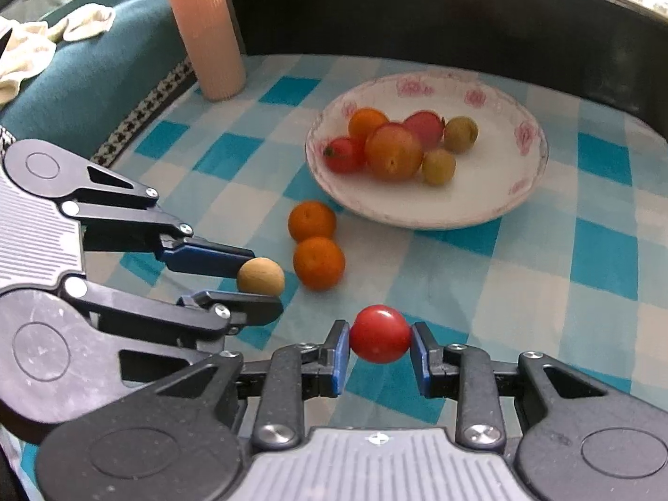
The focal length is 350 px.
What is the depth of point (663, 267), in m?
0.202
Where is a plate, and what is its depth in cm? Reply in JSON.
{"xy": [495, 177], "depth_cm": 25.2}
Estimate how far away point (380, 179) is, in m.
0.260
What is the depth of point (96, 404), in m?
0.062
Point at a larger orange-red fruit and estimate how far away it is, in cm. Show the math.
Position in the image: (393, 149)
Edge pixels: (393, 123), (393, 181)
Size in pixels = 181 - 123 = 58 px
Real size ≈ 4.2 cm
Distance from the camera = focal length · real size / size in pixels = 350 · 4.2 / 58 = 25.3 cm
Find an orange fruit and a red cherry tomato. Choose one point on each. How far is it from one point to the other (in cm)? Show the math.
Orange fruit: at (317, 260), depth ≈ 20.9 cm
Red cherry tomato: at (379, 332), depth ≈ 13.5 cm
Gap in the image plane ≈ 4.5 cm
Depth gap = 20.9 - 13.5 = 7.4 cm
Straight-line distance = √(gap in the image plane² + depth gap²) = √(4.5² + 7.4²) = 8.7 cm
